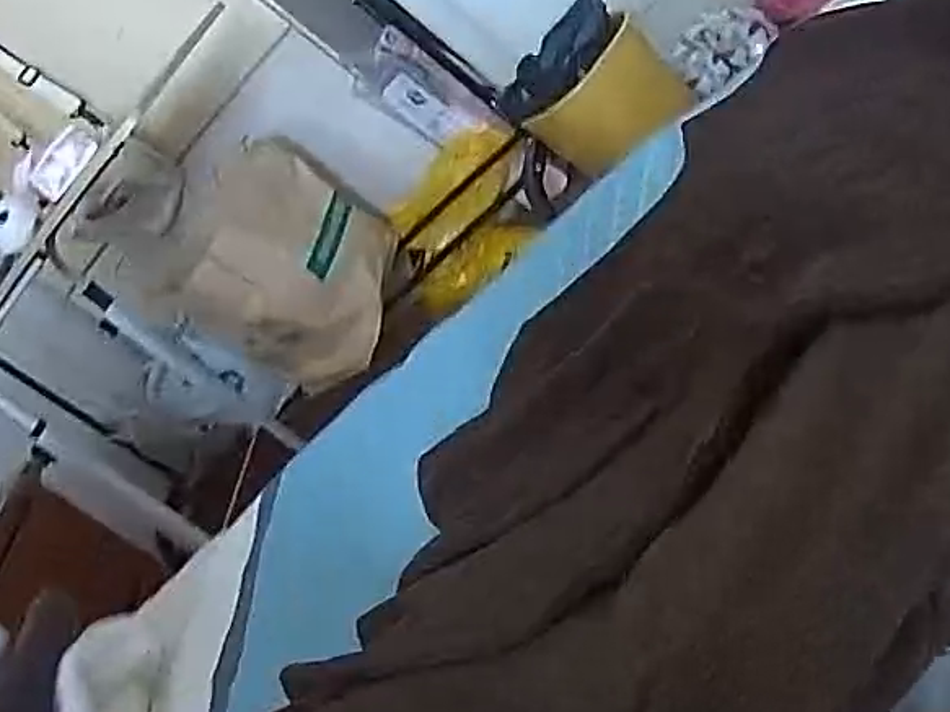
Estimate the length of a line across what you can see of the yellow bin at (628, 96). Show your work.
Physical size ≈ 20.6 cm
Edges: (566, 160), (662, 58)
Size in pixels = sqrt((662 - 566)^2 + (160 - 58)^2) = 140 px
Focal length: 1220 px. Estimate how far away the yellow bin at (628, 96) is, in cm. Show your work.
Distance from the camera = focal length * physical size / size in pixels = 1220 * 20.6 / 140 = 179.5 cm
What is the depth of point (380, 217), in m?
2.030
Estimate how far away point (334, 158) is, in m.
2.104
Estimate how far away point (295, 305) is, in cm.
178.5
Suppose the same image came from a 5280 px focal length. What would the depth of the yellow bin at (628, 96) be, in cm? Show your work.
Distance from the camera = focal length * physical size / size in pixels = 5280 * 20.6 / 140 = 776.9 cm
